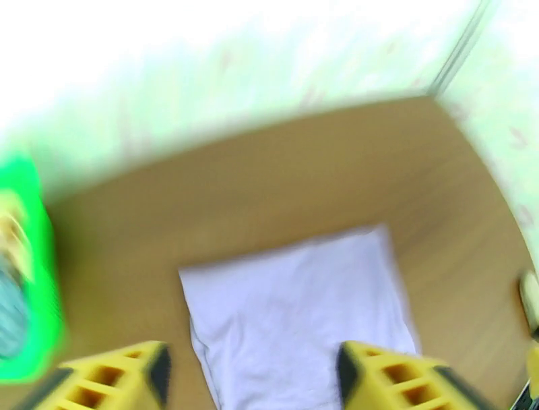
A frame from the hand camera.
### is the gripper right of the wrists
Write 1 for yes and 0 for no.
0

### Distance from the jaw tips to the wrists along the approach axis (millimeters)? Number only.
157

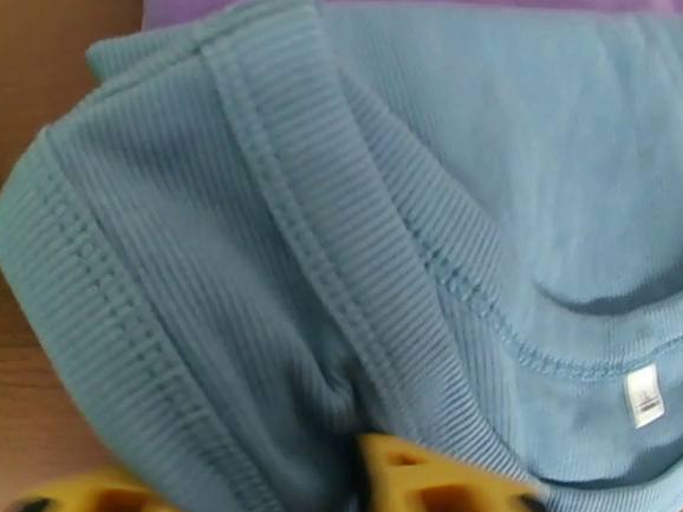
### is the gripper right of the slate-blue shirt near 548,161
Write 1 for yes and 0 for no.
0

### Distance from the jaw tips to the slate-blue shirt near 548,161 along the approach axis (millimeters)? Number only.
48

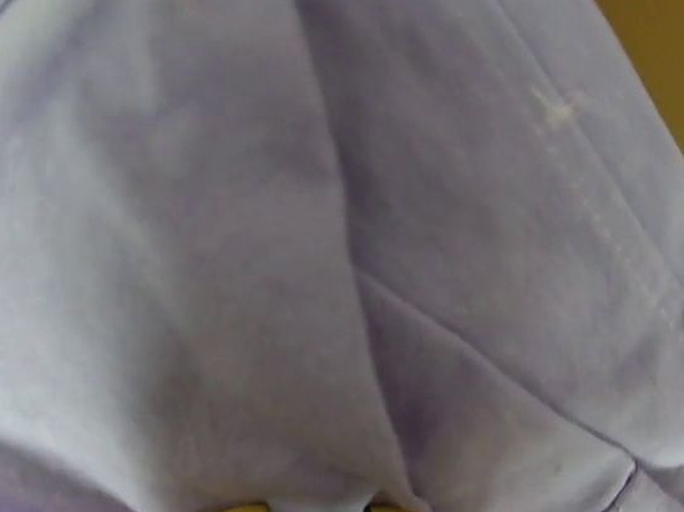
### is the gripper right of the purple T-shirt near 221,209
Write 1 for yes and 0 for no.
1

### Distance from the jaw tips to the purple T-shirt near 221,209 along the approach axis (millimeters)? Number only.
11

